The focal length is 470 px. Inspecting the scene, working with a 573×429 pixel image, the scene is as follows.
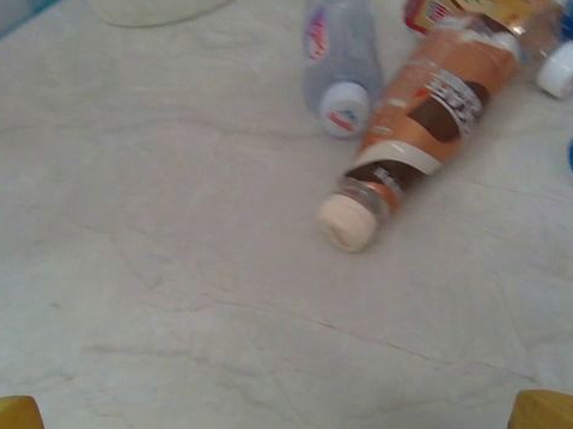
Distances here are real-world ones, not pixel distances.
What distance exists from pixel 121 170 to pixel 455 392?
10.86 inches

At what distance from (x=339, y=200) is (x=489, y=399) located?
12.2cm

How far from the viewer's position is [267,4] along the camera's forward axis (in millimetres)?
486

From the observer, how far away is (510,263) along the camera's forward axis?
0.830 feet

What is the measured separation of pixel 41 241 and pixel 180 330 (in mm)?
138

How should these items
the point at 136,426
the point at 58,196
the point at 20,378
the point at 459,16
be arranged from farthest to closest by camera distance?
the point at 58,196
the point at 459,16
the point at 20,378
the point at 136,426

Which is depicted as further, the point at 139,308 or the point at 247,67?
the point at 247,67

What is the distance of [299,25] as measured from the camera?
449mm

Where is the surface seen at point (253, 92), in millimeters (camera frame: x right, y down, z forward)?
(-28, -100, 392)

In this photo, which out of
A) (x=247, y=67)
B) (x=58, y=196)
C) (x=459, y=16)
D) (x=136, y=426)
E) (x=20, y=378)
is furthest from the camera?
(x=247, y=67)

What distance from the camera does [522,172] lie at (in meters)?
0.291

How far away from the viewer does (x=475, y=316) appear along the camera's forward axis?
237mm

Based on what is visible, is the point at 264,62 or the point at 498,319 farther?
the point at 264,62

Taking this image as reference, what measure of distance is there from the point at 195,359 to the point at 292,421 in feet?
0.205

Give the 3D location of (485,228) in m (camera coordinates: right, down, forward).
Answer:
(0.112, 0.008, 0.270)

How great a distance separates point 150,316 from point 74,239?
9.4 centimetres

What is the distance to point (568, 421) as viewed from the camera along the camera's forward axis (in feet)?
0.248

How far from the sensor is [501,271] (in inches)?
9.86

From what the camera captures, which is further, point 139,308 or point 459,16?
point 459,16

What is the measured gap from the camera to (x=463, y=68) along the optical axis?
0.275m

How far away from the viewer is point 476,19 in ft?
0.957

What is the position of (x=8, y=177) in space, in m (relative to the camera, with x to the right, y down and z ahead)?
(-0.228, -0.031, 0.378)

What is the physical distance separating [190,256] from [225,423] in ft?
0.354
